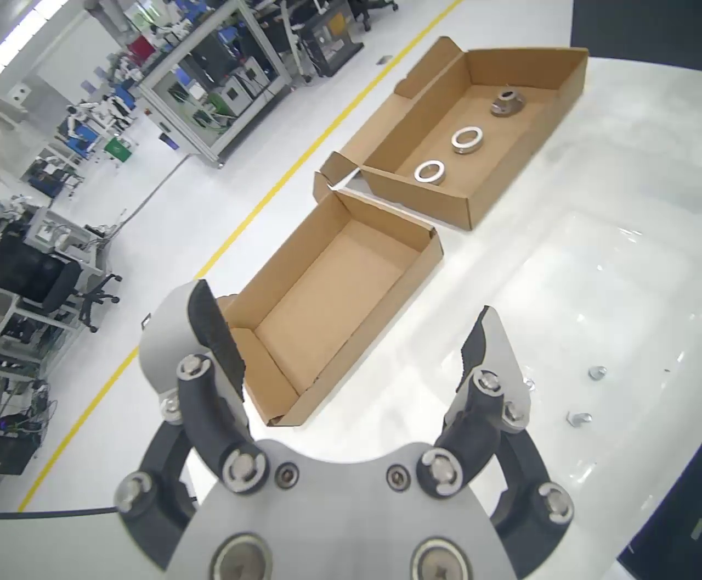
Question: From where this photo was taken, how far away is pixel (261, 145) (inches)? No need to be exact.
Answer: 100 in

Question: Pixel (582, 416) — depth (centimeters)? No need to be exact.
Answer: 23 cm

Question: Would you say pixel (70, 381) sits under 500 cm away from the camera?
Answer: yes

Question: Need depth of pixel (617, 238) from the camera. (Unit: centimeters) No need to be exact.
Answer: 28 cm

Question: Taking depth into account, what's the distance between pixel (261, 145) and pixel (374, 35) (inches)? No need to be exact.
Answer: 63 in

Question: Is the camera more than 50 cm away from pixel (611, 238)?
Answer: no

